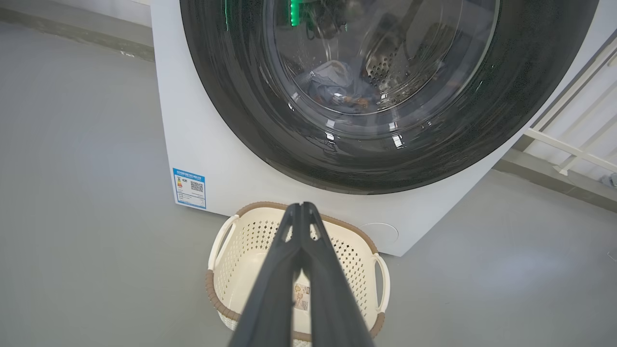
The depth of the door near (226, 97) is 32.2 cm.
The depth of point (285, 188) is 46.7 cm.
Going straight from the door near (226, 97) to point (338, 181) covers 21.3 cm.
Taking depth into account, point (257, 106) and point (203, 214) are 33.5 cm apart.
The depth at point (338, 181) is 39.1 cm.
